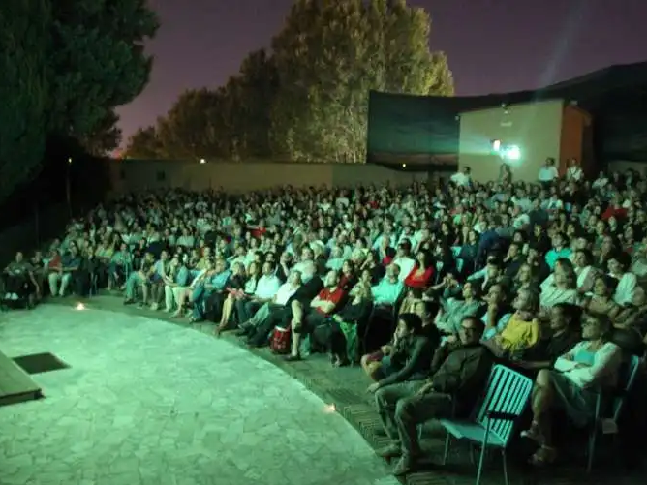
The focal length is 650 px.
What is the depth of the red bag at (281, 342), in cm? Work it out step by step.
Opposite edges: (280, 326), (280, 354)
Actual size ≈ 34.2 cm
Size in pixels = 354 - 326 = 28 px
Distance = focal length * actual size / size in pixels = 650 * 34.2 / 28 = 793.9 cm
